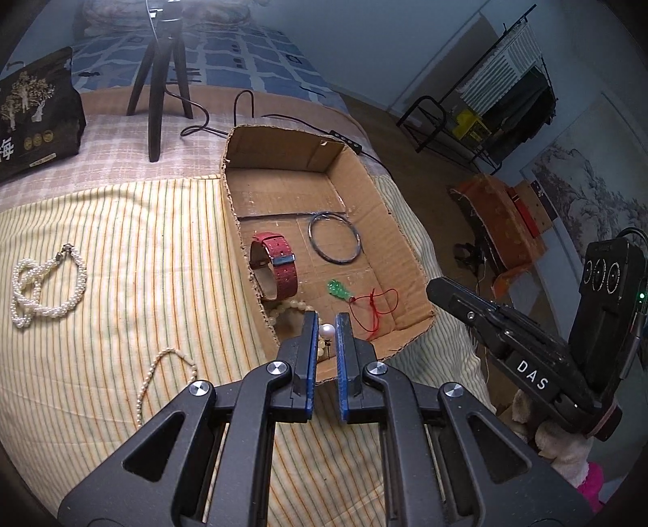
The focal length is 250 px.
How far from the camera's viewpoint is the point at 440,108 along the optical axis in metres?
1.408

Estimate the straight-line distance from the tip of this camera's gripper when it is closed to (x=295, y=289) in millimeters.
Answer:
69

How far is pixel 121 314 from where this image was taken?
15.3cm

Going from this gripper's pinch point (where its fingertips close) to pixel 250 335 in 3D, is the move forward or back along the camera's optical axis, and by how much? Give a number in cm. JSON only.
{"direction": "forward", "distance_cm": 7.5}

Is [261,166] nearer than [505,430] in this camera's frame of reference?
No

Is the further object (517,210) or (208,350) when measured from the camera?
(517,210)

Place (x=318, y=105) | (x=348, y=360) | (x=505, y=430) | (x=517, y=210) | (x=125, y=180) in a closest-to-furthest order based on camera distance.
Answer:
(x=505, y=430) → (x=348, y=360) → (x=125, y=180) → (x=318, y=105) → (x=517, y=210)

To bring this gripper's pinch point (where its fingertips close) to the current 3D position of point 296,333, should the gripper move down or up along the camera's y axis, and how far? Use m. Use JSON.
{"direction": "down", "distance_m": 0.035}

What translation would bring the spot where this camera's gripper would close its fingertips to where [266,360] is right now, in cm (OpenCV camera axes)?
(-5.1, 5.6, 7.0)

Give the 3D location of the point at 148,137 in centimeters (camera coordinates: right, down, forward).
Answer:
(-21.9, -14.7, 22.8)

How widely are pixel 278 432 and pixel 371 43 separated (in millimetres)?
1980

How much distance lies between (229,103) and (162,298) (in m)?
0.356

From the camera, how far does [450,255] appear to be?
44.29 inches

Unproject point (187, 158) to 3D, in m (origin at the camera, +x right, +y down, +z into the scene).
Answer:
(-0.173, -0.123, 0.264)

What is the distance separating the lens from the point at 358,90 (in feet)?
5.331

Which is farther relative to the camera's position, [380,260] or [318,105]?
[318,105]

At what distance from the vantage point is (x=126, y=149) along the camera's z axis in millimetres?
222

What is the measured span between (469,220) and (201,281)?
1682mm

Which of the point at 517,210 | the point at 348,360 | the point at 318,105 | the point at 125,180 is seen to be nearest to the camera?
the point at 348,360

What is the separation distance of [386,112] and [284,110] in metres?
1.828

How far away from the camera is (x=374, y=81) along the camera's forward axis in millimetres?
1574

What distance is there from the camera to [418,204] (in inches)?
48.16

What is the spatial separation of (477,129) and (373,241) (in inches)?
83.93

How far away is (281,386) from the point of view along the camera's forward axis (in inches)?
2.90

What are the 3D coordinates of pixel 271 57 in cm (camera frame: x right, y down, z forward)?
(-18.0, -67.0, 63.3)

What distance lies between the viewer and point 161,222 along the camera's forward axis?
209 millimetres
